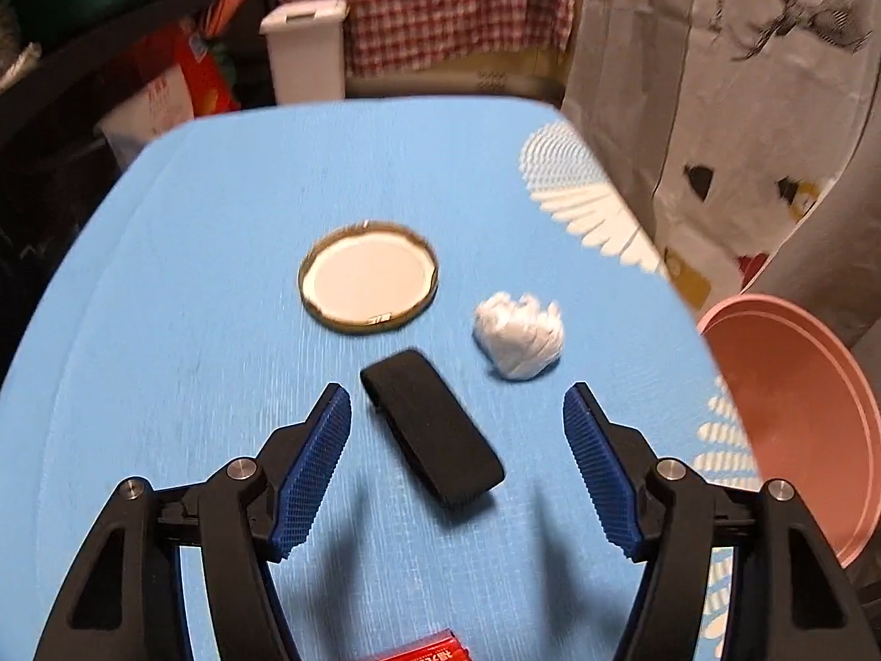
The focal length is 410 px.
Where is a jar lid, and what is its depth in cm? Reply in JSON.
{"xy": [368, 283], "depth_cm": 22.1}
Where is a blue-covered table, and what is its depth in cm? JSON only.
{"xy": [196, 252], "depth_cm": 23.0}
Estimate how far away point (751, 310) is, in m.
0.291
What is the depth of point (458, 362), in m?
0.195
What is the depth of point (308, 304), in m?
0.205
